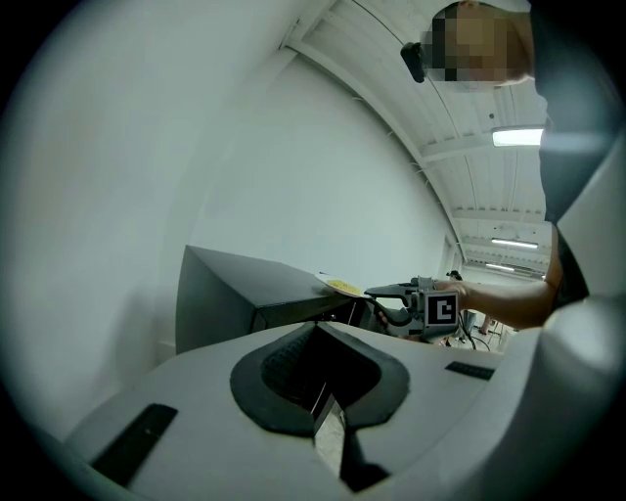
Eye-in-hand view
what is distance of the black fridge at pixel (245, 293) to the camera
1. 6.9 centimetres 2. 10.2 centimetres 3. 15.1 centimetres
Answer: 3
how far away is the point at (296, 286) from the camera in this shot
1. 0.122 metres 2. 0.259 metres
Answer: 2
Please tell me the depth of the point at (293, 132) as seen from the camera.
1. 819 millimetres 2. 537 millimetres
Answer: 1
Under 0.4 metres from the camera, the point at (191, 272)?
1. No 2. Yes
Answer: 2
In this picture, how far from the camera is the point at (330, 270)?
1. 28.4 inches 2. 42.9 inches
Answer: 2
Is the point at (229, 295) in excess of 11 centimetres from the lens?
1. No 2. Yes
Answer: 2
